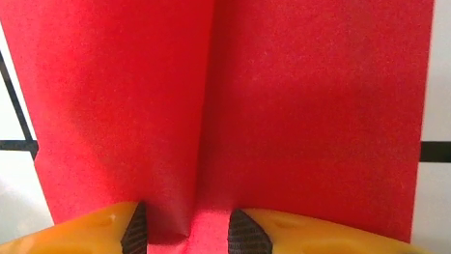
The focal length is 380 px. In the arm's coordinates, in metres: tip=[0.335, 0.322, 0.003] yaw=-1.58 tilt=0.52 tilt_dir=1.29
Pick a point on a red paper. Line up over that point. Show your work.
Red paper: at (303, 123)
Where the gripper would land: (197, 219)
Gap right in the image: about 0.024 m
Gap up in the image: about 0.030 m
Image right, in the arm's axes = (cos(yaw), sin(yaw)) = (cos(-1.58), sin(-1.58)) = (-0.009, -1.000)
Image up, in the arm's axes = (-sin(yaw), cos(yaw)) = (1.000, -0.009)
Move = gap right * image right + gap up * image up = 0.024 * (-0.009, -1.000) + 0.030 * (1.000, -0.009) = (0.030, -0.024) m
Goal = tip + move = (0.335, 0.322) + (0.030, -0.024) = (0.365, 0.298) m
Distance to move = sqrt(0.030^2 + (-0.024)^2) = 0.038 m
Lined up before the move (within 0.02 m)? 0.038 >= 0.02, so no
